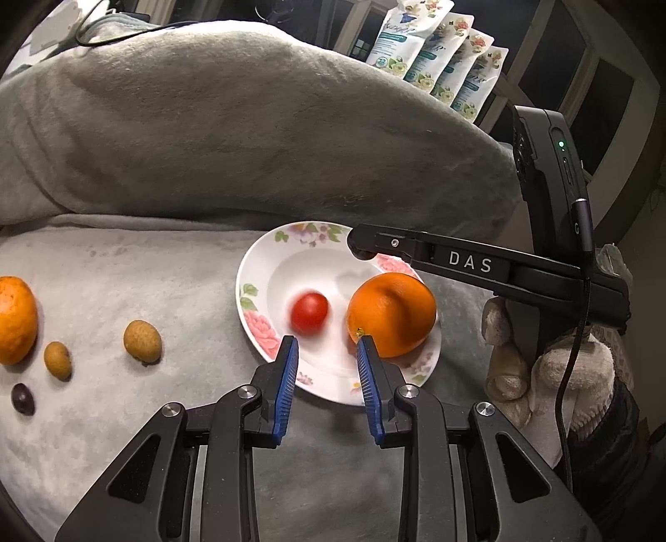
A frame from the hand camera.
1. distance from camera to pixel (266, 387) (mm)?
Close to 82 mm.
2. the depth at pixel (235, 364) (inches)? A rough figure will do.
About 6 in.
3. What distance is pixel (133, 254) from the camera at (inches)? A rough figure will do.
7 in, roughly.
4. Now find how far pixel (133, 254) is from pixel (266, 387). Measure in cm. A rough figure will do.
I'd say 20 cm.
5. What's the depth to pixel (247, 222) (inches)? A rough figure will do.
It's about 10 in away.
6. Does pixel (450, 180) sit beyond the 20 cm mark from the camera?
yes
